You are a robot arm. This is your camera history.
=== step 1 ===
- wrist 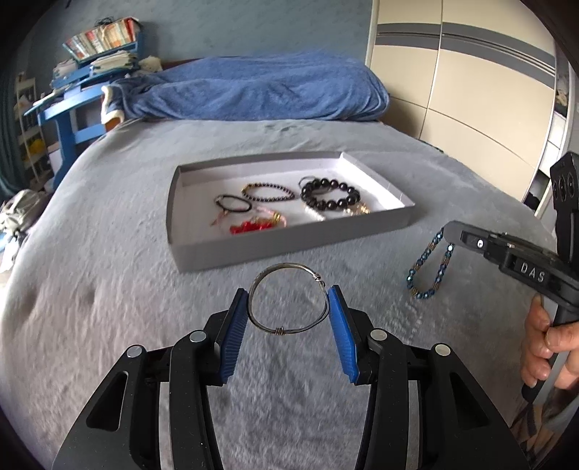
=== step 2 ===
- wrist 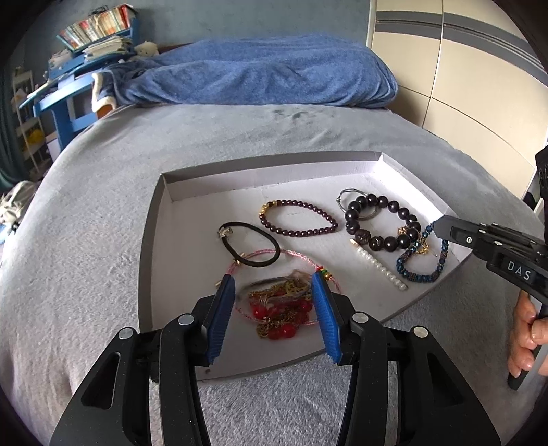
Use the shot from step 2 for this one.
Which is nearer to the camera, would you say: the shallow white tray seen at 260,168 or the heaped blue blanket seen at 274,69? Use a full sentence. Between the shallow white tray seen at 260,168 and the heaped blue blanket seen at 274,69, the lens is nearest to the shallow white tray.
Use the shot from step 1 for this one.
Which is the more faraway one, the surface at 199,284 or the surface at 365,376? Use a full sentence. Depth comparison of the surface at 199,284 and the surface at 365,376: the farther is the surface at 199,284.
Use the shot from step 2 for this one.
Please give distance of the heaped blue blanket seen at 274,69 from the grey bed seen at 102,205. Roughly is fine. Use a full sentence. A straight line from the heaped blue blanket seen at 274,69 to the grey bed seen at 102,205 would be 82 centimetres long.
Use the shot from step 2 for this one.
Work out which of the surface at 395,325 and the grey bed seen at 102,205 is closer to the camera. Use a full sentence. Checking the surface at 395,325 against the grey bed seen at 102,205, the one with less depth is the surface at 395,325.
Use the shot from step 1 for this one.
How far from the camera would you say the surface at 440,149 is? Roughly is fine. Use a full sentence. Looking through the camera, the surface at 440,149 is about 118 centimetres away.
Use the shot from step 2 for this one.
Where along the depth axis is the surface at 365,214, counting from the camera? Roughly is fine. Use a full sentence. Along the camera's viewing axis, the surface at 365,214 is 21 centimetres out.
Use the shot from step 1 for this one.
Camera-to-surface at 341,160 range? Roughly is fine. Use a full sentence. Relative to the camera, the surface at 341,160 sits at a depth of 39 centimetres.
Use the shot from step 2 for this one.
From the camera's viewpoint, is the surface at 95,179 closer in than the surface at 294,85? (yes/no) Yes.
